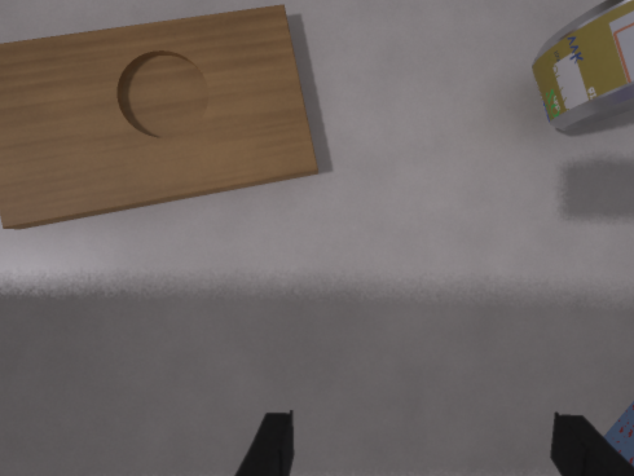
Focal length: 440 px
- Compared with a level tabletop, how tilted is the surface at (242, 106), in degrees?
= 0
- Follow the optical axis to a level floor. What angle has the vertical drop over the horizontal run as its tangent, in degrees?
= 89
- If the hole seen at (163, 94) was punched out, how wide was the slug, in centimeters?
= 3.7
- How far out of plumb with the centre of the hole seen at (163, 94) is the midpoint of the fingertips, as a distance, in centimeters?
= 14.5
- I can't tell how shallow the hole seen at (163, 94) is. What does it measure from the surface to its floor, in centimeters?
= 0.5
